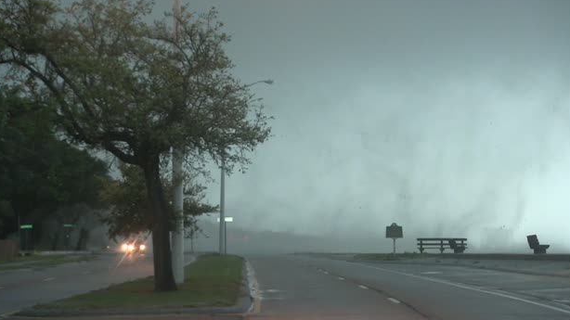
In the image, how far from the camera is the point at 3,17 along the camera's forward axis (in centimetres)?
1755

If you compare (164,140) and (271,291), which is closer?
(164,140)

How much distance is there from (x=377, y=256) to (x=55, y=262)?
27.1 m

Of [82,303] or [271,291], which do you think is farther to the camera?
[271,291]

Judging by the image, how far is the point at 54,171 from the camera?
2242 cm

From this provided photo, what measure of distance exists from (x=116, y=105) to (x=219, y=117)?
290cm

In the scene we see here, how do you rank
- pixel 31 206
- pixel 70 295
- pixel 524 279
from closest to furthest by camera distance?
pixel 70 295
pixel 524 279
pixel 31 206

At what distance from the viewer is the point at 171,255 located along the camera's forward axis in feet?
72.6

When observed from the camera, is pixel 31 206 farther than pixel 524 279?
Yes

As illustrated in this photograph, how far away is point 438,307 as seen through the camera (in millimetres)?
17957

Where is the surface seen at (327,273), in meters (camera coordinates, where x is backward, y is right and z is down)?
(-36.77, 2.13, 5.72)

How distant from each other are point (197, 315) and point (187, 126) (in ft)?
17.8

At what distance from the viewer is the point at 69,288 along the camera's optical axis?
27.1m

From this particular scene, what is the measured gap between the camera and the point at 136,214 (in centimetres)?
2545

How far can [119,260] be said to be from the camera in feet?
216

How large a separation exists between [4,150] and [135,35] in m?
50.2

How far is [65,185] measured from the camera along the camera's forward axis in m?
77.2

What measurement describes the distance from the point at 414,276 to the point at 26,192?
5330 centimetres

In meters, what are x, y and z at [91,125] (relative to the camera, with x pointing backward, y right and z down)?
(-19.26, -5.12, -0.91)

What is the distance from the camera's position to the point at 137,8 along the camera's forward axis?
65.2 ft

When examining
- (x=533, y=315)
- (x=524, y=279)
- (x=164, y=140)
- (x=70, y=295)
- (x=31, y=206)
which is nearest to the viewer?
(x=533, y=315)

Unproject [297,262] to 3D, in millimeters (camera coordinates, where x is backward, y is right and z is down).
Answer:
(-52962, 911, 7498)

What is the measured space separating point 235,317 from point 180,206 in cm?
782
